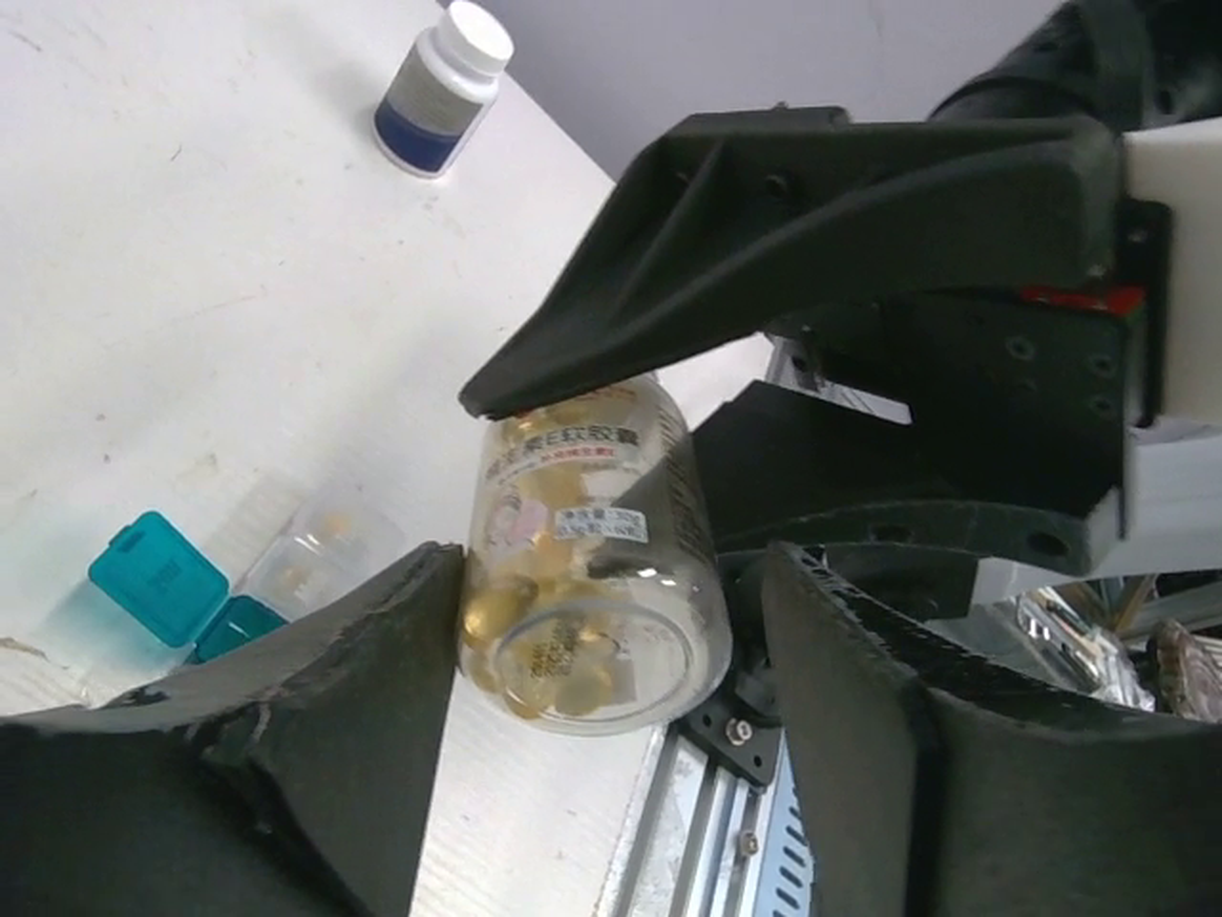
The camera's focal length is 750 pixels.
- the teal lid @ column 149, row 568 span across (metres): 0.026
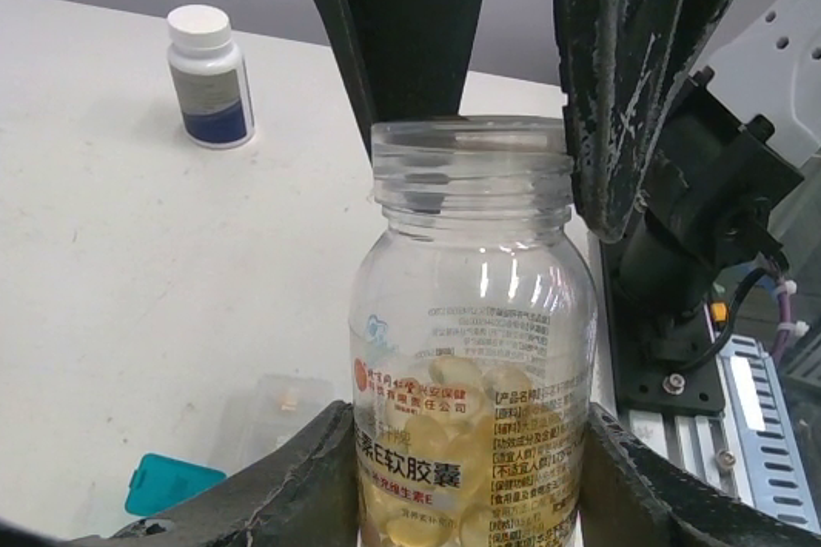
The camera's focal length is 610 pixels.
- the white bottle span across (metres): 0.049
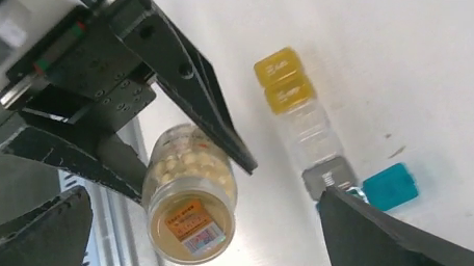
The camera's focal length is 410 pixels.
- the bottle @ column 189, row 193 span across (metres): 0.047
